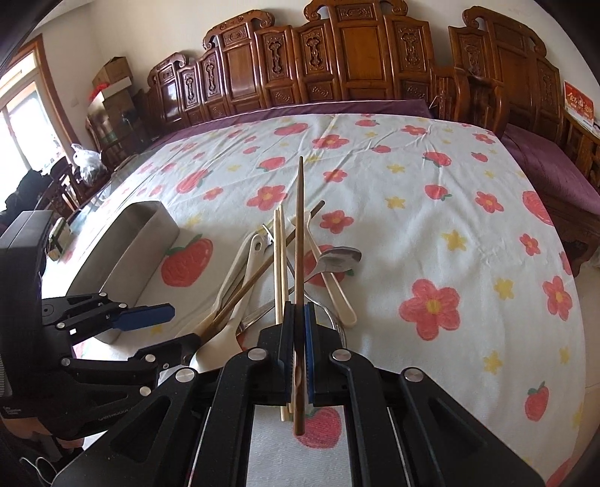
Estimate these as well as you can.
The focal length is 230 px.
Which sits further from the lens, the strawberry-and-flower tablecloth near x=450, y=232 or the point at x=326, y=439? the strawberry-and-flower tablecloth near x=450, y=232
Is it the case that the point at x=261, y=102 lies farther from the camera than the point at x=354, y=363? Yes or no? yes
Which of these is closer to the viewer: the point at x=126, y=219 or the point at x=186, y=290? the point at x=186, y=290
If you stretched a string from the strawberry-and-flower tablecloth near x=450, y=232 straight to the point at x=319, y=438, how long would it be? 228 mm
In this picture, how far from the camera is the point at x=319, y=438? 122 mm
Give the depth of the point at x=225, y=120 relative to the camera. 1157 mm
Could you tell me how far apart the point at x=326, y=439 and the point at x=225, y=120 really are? 1456 mm
